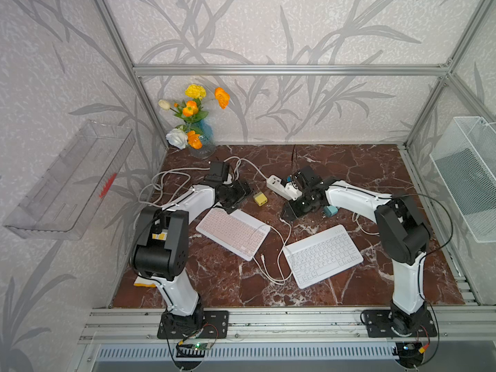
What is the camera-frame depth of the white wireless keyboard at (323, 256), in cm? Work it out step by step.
Edges: (314, 235), (332, 276)
Actual size ≈ 14.7 cm
Apparent size = √((332 − 314)² + (276 − 235)²) = 45 px
Focal length ≈ 250 px
Distance = focal length × actual size / apparent size = 250 × 14.7 / 45 = 81.7 cm
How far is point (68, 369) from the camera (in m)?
0.689
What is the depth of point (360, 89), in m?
1.059
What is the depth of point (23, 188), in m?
0.574
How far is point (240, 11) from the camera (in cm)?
82.8
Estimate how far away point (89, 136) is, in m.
0.778
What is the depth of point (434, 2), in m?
0.812
